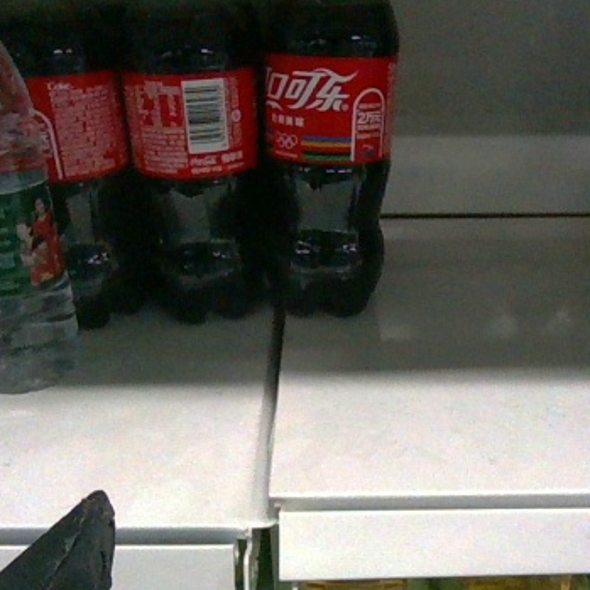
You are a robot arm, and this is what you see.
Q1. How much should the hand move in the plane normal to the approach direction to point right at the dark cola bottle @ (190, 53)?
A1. left: 8.9 centimetres, up: 3.0 centimetres

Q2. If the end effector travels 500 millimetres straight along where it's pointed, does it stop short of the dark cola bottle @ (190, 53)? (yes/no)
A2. no

